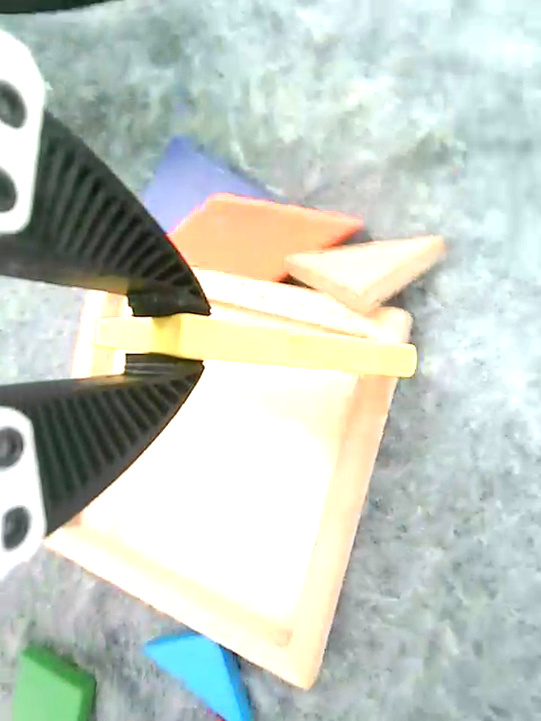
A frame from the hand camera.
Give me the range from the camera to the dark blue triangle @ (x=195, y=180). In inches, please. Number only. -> 7.4
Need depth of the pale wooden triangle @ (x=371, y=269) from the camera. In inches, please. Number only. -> 6.4
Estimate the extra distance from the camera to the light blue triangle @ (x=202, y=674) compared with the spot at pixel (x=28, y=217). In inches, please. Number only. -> 4.1
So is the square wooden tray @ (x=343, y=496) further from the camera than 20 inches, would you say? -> No
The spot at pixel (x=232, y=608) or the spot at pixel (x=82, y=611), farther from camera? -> spot at pixel (x=82, y=611)
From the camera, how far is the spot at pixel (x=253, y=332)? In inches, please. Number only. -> 4.7
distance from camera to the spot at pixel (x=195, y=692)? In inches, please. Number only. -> 7.5
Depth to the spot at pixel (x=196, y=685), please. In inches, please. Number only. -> 7.2
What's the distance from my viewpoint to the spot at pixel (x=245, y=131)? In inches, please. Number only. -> 7.6
